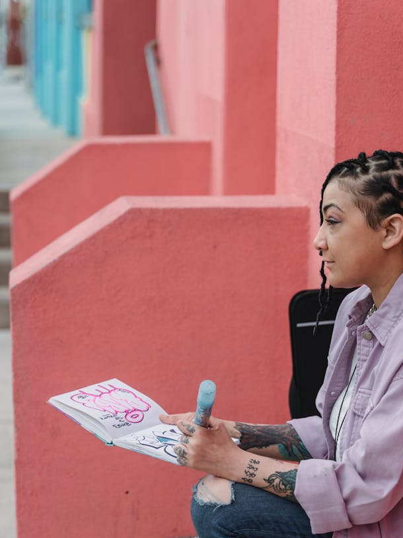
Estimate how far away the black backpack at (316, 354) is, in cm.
561.5
